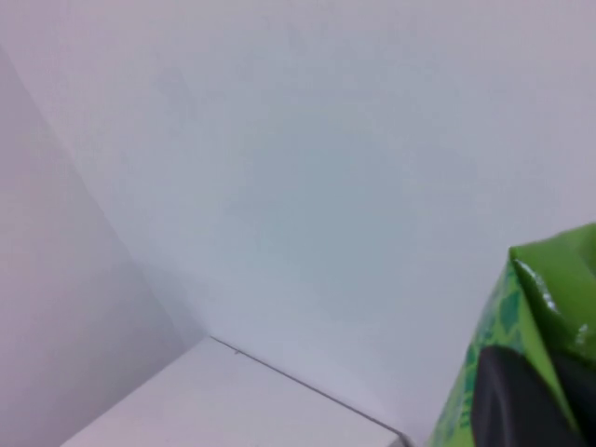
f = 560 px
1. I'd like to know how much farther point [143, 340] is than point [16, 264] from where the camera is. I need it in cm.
16.8 cm.
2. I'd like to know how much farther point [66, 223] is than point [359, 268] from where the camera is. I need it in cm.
37.9 cm.
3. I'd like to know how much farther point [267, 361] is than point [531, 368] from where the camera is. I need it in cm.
71.8 cm.
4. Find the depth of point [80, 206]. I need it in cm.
89.3 cm.
